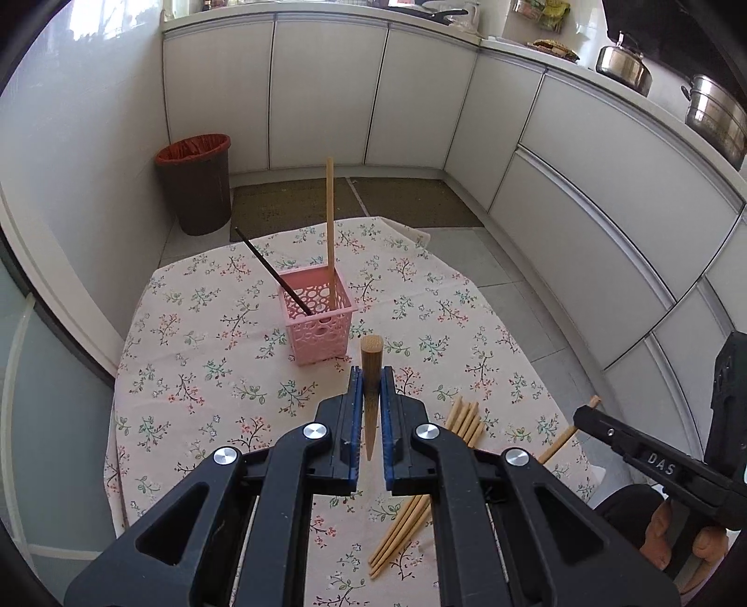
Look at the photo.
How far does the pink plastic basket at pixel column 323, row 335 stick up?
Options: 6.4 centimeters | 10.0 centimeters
10.0 centimeters
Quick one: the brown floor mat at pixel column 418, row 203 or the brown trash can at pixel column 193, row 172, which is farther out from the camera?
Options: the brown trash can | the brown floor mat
the brown floor mat
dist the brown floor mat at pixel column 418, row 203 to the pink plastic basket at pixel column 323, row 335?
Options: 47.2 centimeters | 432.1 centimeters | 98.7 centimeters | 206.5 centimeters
98.7 centimeters
